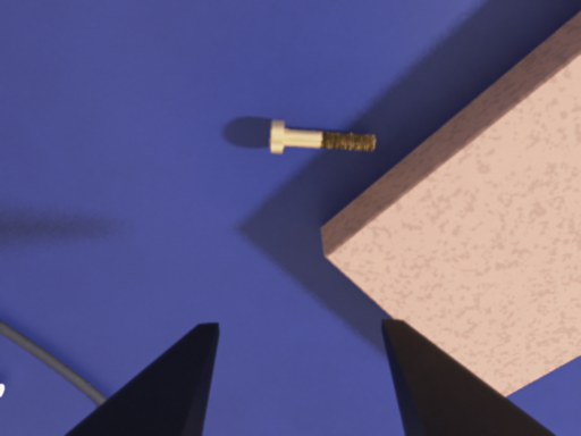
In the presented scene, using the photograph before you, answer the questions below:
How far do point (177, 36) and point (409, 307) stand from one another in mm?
125

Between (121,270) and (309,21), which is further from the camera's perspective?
(121,270)

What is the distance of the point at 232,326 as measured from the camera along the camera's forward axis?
0.628 feet

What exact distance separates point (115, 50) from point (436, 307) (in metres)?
0.144

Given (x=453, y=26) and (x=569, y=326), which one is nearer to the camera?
(x=453, y=26)

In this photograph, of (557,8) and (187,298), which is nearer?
(557,8)

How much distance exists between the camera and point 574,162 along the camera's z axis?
0.431 feet

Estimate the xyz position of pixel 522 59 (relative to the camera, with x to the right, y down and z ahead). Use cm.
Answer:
(7.6, -5.2, 13.8)

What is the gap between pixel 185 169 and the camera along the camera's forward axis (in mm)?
157

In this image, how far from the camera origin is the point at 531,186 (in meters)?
0.135

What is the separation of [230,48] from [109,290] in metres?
0.114

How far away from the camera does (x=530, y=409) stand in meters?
0.214

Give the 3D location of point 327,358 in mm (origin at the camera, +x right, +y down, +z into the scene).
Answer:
(18, 67, 200)

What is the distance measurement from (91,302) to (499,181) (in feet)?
0.560

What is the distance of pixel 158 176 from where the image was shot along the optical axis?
6.25 inches

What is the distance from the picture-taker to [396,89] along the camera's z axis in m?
0.144

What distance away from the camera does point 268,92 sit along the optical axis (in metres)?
0.145

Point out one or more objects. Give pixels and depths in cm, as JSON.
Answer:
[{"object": "bolt", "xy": [317, 139], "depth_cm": 14.3}]
